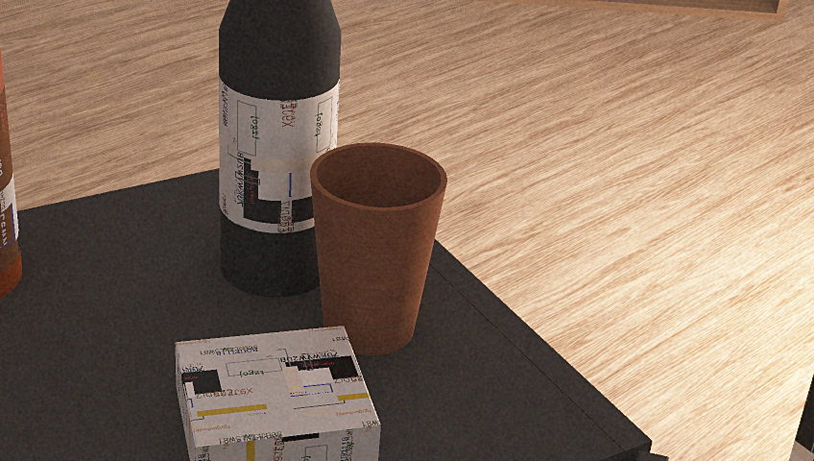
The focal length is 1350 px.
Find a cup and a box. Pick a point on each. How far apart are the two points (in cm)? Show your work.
Cup: at (373, 240), depth ≈ 62.8 cm
Box: at (275, 398), depth ≈ 59.6 cm
Difference in the image plane ≈ 8.1 cm
Depth difference = 62.8 - 59.6 = 3.2 cm
Straight-line distance = √(difference in the image plane² + depth difference²) = √(8.1² + 3.2²) = 8.7 cm
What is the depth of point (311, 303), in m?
0.707
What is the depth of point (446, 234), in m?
1.715
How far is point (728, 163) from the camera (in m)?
1.932
